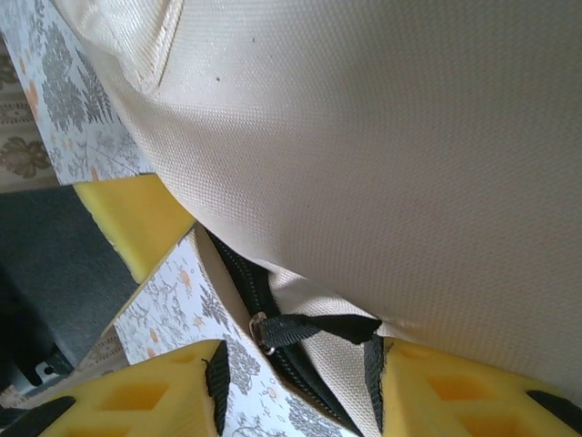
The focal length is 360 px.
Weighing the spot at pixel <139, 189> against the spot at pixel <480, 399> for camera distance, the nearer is the spot at pixel <480, 399>.
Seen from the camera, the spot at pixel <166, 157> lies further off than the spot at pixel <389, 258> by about 0.032 m.
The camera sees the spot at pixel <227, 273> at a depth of 0.136 m.
